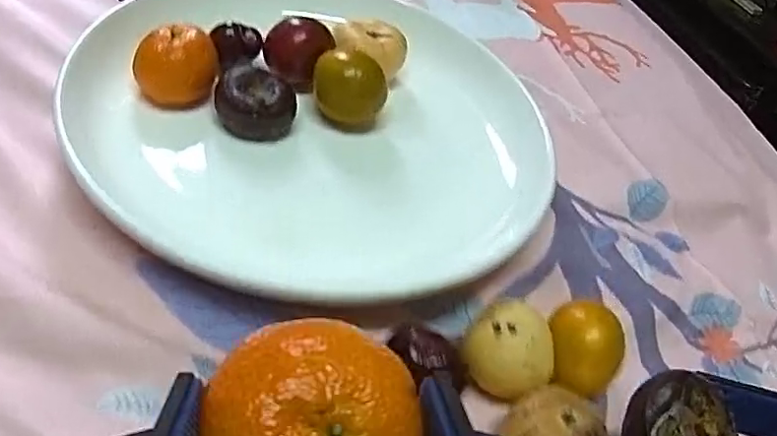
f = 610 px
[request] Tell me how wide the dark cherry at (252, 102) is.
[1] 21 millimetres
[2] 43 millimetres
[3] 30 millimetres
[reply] 2
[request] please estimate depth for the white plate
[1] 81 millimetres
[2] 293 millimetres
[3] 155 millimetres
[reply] 2
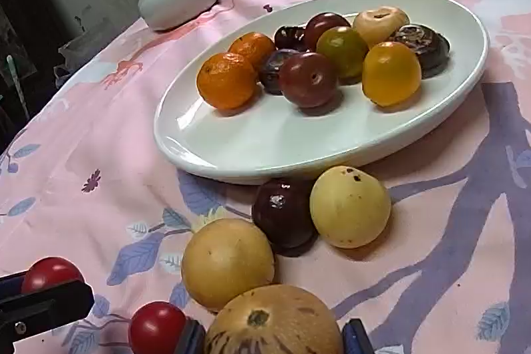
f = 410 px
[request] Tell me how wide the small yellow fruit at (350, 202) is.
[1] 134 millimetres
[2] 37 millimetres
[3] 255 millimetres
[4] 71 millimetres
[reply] 2
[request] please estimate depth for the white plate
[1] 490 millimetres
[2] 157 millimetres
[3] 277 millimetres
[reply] 3
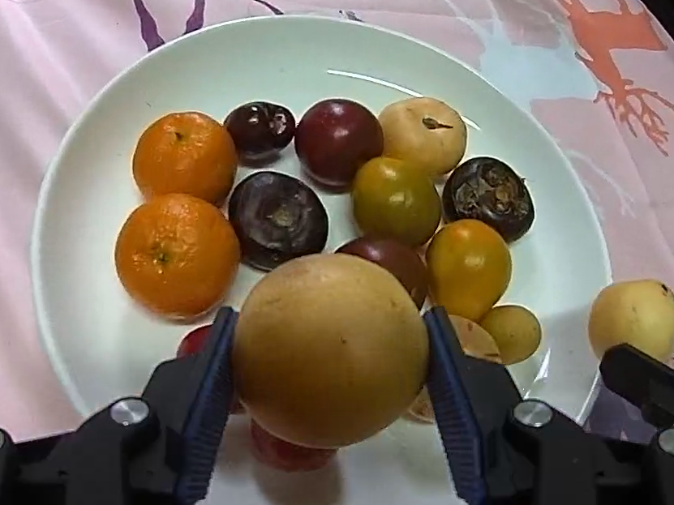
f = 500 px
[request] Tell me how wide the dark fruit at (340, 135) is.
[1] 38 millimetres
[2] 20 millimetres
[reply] 1
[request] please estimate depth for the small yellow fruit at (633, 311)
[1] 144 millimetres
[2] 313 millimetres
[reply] 1
